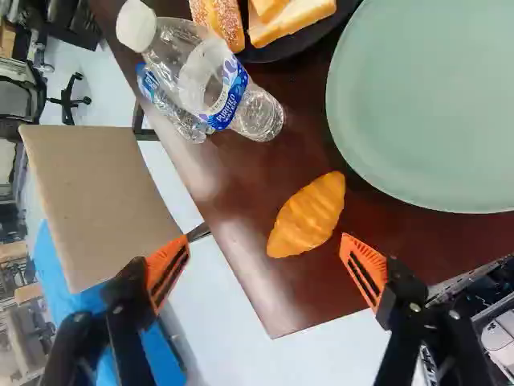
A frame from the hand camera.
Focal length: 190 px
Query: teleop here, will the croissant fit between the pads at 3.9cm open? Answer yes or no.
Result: no
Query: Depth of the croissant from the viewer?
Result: 22.0cm
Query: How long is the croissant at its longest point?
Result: 10.7cm
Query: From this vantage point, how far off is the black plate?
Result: 24.7cm
